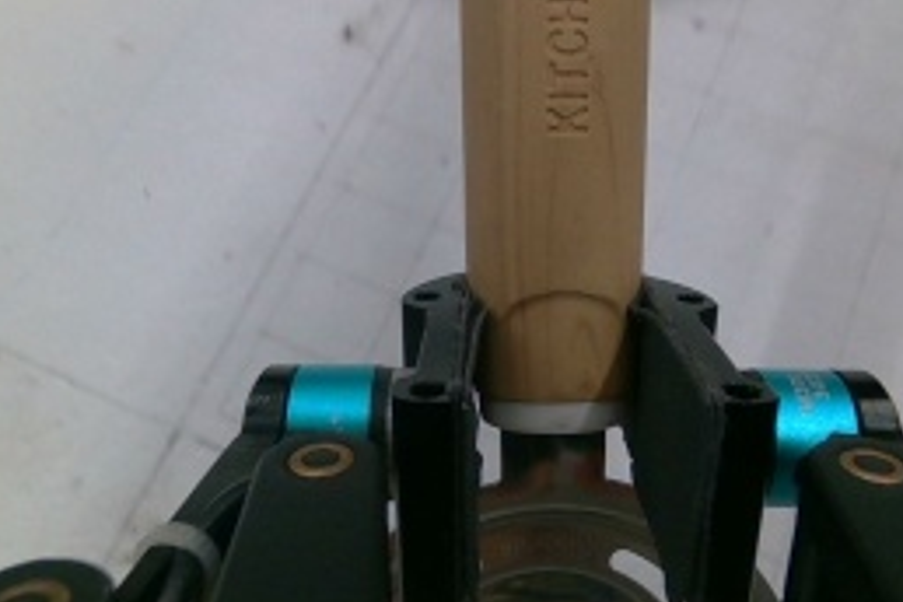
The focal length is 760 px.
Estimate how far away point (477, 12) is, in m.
0.092
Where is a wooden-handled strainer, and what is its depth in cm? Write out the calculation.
Location: (551, 113)
Edges: (467, 159), (642, 159)
Size in the image = 642 - 467 = 175 px
True size ≈ 2.2 cm
Distance = focal length · true size / size in the image = 760 · 2.2 / 175 = 9.6 cm
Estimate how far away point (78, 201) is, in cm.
17.8
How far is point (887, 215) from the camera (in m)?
0.176
